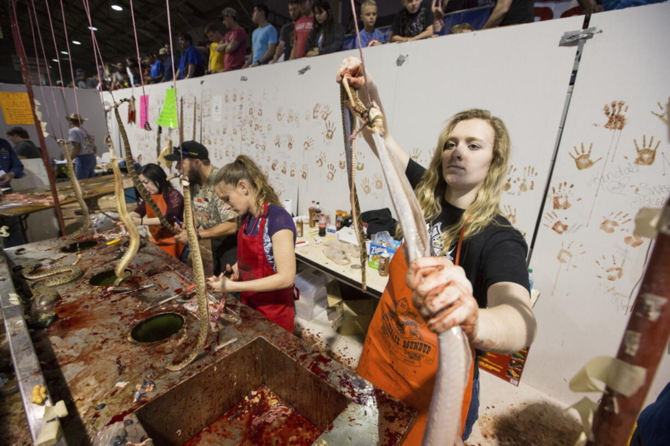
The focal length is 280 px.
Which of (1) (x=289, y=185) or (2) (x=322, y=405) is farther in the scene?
(1) (x=289, y=185)

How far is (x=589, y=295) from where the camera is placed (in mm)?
2043

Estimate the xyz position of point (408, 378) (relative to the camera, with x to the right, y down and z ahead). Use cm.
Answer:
(31, 65, 118)

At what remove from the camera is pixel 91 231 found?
7.91 feet

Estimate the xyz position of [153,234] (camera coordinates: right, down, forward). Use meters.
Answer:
(-2.03, 0.13, 3.16)

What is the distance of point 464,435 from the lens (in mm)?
1489

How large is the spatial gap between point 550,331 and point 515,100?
183 cm

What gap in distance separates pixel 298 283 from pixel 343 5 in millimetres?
5843

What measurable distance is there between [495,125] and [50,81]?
4308 millimetres

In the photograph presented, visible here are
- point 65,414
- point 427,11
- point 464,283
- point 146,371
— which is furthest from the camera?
point 427,11

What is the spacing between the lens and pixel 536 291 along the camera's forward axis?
85.4 inches

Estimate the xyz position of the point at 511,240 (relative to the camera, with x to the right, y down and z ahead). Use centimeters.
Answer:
(65, 6, 105)

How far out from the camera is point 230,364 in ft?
4.05

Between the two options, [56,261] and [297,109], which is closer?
[56,261]

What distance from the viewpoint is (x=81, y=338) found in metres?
1.27

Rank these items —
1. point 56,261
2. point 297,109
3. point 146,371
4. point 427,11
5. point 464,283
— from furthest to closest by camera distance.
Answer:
point 297,109 → point 427,11 → point 56,261 → point 146,371 → point 464,283

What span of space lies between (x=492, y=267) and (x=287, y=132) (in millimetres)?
3469

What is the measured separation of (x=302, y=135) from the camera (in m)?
3.73

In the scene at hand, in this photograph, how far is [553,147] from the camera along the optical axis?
2023 mm

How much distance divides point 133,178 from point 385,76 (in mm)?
2451

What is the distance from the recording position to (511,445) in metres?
2.02

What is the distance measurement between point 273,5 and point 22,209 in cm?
777

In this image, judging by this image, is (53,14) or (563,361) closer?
(563,361)
